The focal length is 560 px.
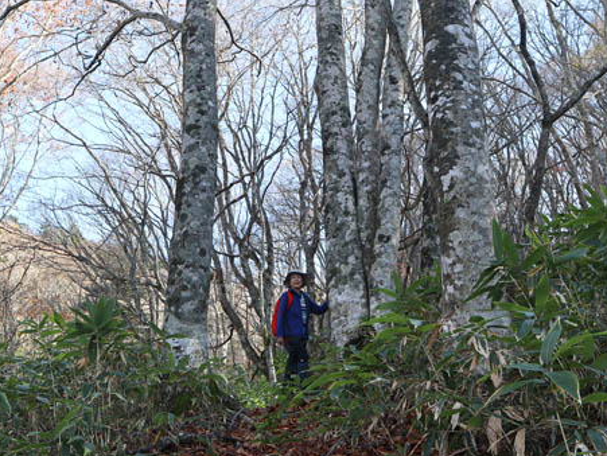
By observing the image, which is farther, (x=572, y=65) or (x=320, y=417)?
(x=572, y=65)

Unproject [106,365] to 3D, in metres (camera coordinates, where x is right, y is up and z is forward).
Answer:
(-1.12, -0.78, 3.13)

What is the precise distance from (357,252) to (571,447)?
13.6 ft

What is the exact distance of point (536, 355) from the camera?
1.98 meters

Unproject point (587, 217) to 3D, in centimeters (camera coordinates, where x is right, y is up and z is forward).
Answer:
(114, 5, 238)

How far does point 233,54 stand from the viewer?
9987 mm

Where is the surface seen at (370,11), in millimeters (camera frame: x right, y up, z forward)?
(837, 2732, 7008)

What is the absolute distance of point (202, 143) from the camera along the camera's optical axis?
537cm

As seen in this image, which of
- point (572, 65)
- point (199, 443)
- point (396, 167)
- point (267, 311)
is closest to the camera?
point (199, 443)

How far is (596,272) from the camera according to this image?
8.04 feet

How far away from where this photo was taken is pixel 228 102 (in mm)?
10074

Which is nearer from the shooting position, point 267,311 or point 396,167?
point 396,167

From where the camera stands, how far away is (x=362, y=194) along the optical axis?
21.0 ft

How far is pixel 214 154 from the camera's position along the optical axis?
17.8 ft

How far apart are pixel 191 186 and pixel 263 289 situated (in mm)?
4958

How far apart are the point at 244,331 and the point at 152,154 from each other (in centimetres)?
401

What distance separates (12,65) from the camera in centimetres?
1145

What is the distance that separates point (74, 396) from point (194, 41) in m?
3.89

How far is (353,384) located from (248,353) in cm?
731

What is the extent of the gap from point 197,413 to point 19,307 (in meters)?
17.9

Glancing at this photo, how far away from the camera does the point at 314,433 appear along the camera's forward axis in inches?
112

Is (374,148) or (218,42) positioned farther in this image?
(218,42)

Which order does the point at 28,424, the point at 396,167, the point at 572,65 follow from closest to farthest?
the point at 28,424 → the point at 396,167 → the point at 572,65
